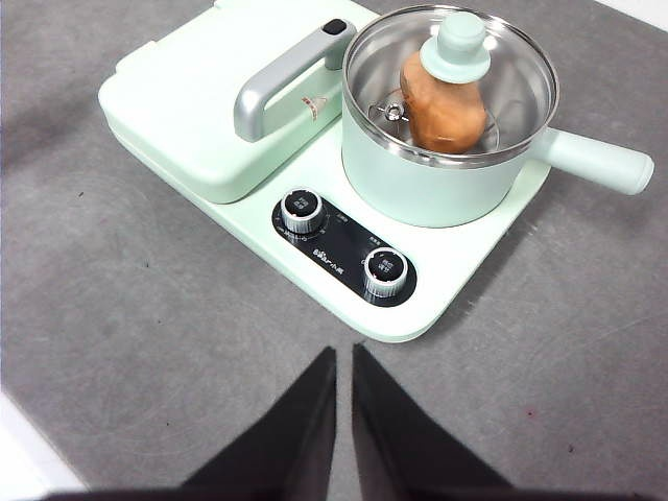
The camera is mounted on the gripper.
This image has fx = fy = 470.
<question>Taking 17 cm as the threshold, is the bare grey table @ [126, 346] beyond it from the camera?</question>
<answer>Yes</answer>
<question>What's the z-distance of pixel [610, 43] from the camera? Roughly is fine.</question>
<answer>Approximately 59 cm</answer>
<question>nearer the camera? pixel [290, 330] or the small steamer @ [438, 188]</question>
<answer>The small steamer @ [438, 188]</answer>
